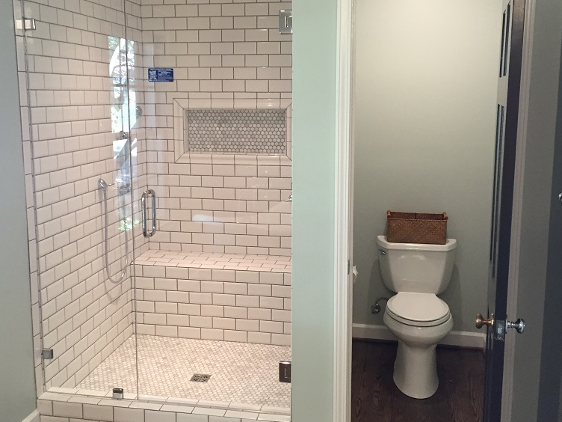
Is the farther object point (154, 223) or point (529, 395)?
point (154, 223)

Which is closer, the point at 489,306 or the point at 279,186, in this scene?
the point at 489,306

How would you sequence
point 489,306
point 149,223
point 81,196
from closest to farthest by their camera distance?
point 489,306 < point 81,196 < point 149,223

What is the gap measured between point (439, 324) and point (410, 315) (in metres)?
0.16

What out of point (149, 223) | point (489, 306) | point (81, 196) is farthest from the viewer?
point (149, 223)

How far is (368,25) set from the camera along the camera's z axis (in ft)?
12.5

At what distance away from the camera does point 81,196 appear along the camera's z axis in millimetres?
3244

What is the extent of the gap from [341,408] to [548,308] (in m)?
0.96

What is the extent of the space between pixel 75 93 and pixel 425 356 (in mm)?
2359

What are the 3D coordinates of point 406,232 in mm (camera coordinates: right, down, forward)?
(785, 132, 3827)

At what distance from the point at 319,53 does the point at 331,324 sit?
1.15 metres

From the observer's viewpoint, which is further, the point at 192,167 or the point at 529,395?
the point at 192,167

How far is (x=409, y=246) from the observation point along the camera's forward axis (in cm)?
380

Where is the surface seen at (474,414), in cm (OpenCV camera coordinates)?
(101, 107, 325)

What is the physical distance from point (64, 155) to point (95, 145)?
9.3 inches

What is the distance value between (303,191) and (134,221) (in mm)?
1476

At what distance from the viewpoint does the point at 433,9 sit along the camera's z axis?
12.1 feet

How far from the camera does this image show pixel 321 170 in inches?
101

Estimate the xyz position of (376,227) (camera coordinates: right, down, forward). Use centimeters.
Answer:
(62, 10, 401)

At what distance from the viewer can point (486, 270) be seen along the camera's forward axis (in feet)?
12.9

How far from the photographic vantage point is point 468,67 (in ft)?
12.2

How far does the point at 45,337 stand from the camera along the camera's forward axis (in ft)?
9.96

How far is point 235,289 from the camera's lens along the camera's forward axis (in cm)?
383
